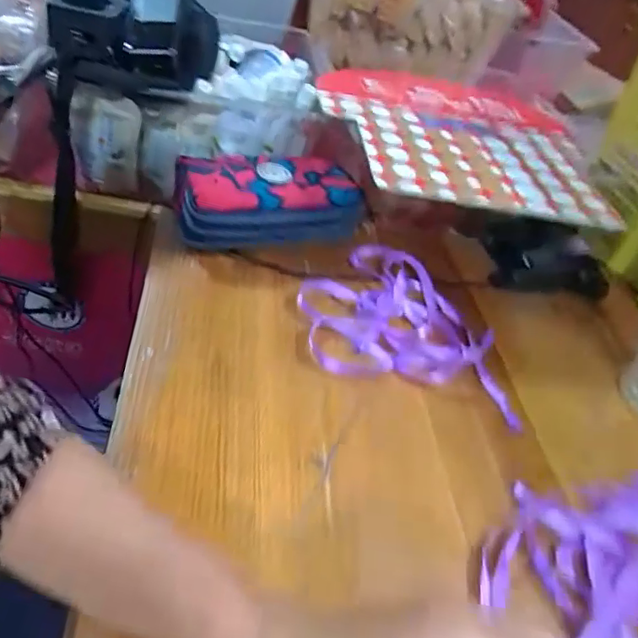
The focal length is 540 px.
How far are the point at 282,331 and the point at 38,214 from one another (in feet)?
1.043

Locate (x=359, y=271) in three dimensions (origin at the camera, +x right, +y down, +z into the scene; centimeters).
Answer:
(3.6, -4.6, 50.6)

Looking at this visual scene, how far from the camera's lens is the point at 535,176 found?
0.531 metres

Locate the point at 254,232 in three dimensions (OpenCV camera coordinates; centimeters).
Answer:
(-6.0, -8.1, 49.3)

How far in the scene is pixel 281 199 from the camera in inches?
19.47

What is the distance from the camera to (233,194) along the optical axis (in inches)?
19.03

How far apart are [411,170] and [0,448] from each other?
0.380 m

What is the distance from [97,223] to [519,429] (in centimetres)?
44.4

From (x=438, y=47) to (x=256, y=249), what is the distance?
0.513 metres

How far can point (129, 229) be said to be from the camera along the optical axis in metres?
0.561

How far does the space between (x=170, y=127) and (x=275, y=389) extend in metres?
0.322

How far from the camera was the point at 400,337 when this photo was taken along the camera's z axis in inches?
18.25

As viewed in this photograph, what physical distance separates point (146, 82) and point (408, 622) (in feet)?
1.553

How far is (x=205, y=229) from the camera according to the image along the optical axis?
1.585 feet

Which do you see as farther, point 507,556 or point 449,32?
point 449,32

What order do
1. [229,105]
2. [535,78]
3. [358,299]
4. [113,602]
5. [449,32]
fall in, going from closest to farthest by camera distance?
[113,602] < [358,299] < [229,105] < [449,32] < [535,78]

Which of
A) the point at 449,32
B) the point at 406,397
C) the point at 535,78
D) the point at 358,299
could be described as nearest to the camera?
the point at 406,397

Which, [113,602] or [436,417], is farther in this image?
[436,417]

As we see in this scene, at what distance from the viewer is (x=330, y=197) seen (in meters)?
0.524

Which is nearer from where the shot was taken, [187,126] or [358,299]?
[358,299]

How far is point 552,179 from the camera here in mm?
538

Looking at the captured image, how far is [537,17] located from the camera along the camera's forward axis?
96.5 cm

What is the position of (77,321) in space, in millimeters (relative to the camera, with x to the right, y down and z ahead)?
(-314, 2, 677)
